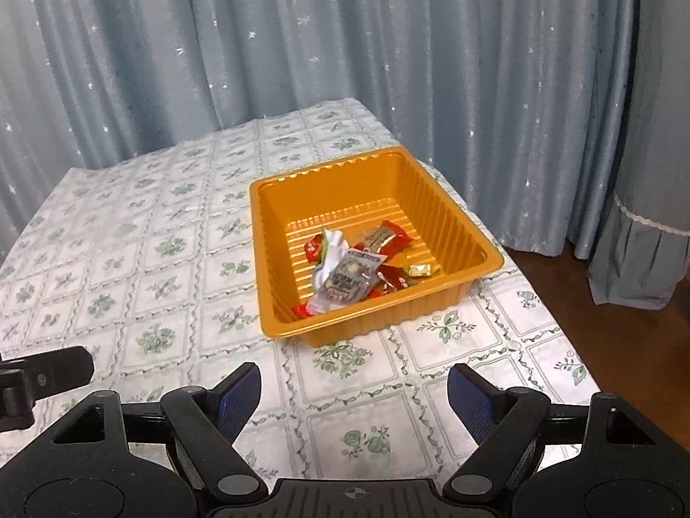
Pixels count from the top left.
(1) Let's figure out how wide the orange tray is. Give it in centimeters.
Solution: 21.5 cm wide.
